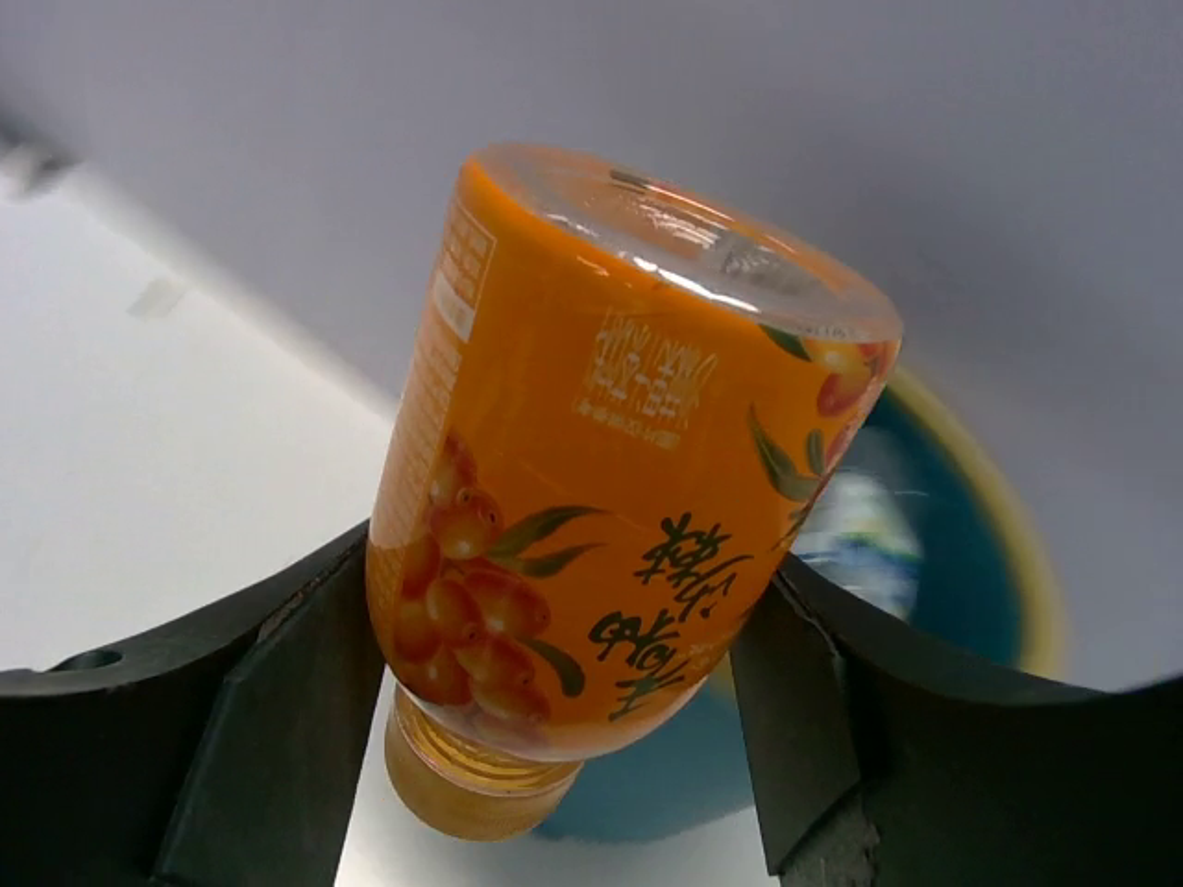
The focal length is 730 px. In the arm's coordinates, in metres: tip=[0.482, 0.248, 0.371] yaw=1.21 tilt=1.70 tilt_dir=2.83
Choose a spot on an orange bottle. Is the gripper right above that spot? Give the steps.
Orange bottle: pixel (647, 377)
Going straight down, the gripper lands: below the picture
Gap right in the picture ≈ -0.014 m
Gap up in the picture ≈ -0.034 m (measured parallel to the ground, though from here the point appears above the landing spot)
Picture right, in the arm's axes = (cos(yaw), sin(yaw)) = (cos(1.21), sin(1.21)) = (0.353, 0.936)
Picture up, in the arm's axes = (-sin(yaw), cos(yaw)) = (-0.936, 0.353)
Move = gap right * picture right + gap up * picture up = -0.014 * (0.353, 0.936) + (-0.034) * (-0.936, 0.353) = (0.027, -0.025) m
Goal = tip + move = (0.482, 0.248) + (0.027, -0.025) = (0.509, 0.223) m
Distance to move = sqrt(0.027^2 + (-0.025)^2) = 0.037 m
Lined up (within 0.02 m)? 0.037 >= 0.02, so no
